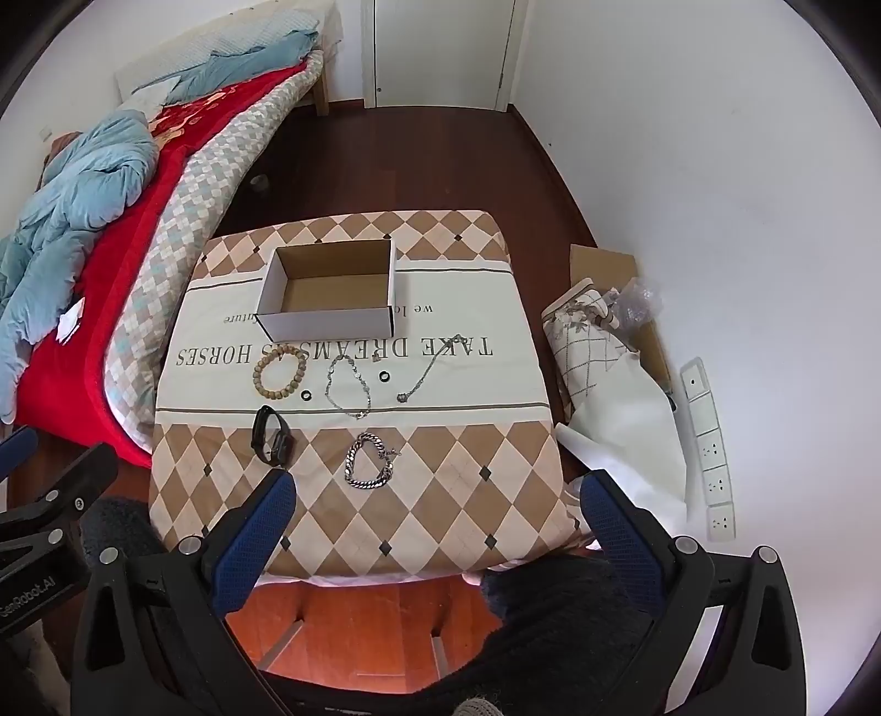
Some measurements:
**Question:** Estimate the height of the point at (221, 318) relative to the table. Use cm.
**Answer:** 0.0 cm

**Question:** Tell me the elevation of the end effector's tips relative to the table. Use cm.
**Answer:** 27.0 cm

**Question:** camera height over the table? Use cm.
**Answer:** 40.3 cm

